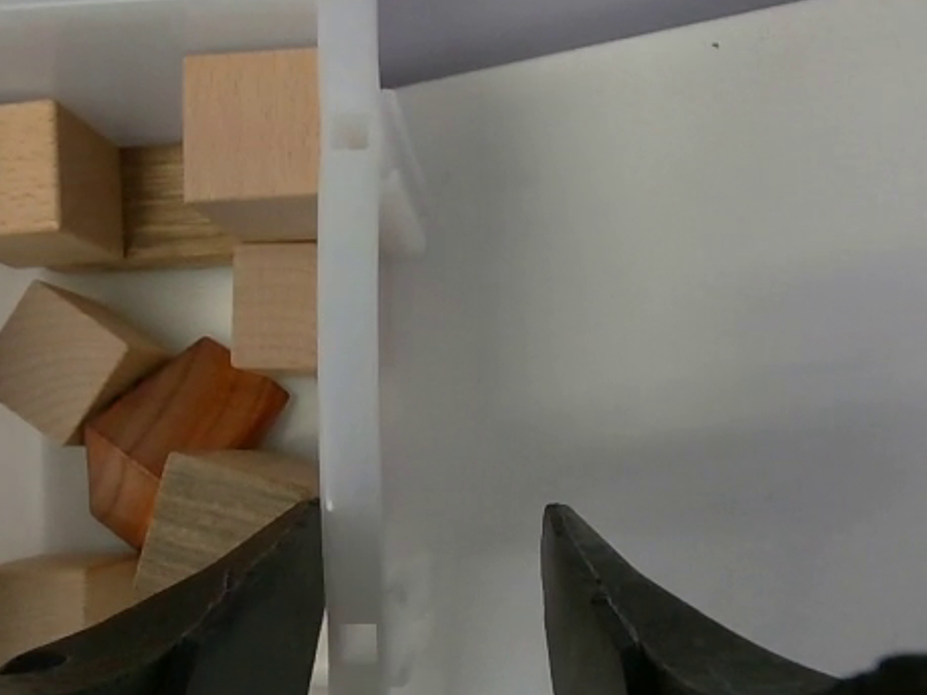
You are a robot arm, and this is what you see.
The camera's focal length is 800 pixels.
Q: Cutting a strip off one side of this photo to lose the tan cube seen at <25, 173> but keep the reddish-brown block seen at <199, 406>, which side should I cut, left or right?
A: left
Q: Filling the blank in 'the reddish-brown block seen at <199, 406> is to the ___ of the tan cube seen at <25, 173>', which word makes it false, right or left?
A: left
Q: Which of the tan cube seen at <25, 173> or the reddish-brown block seen at <199, 406> survives longer if the picture is cropped downward from its top?
A: the reddish-brown block
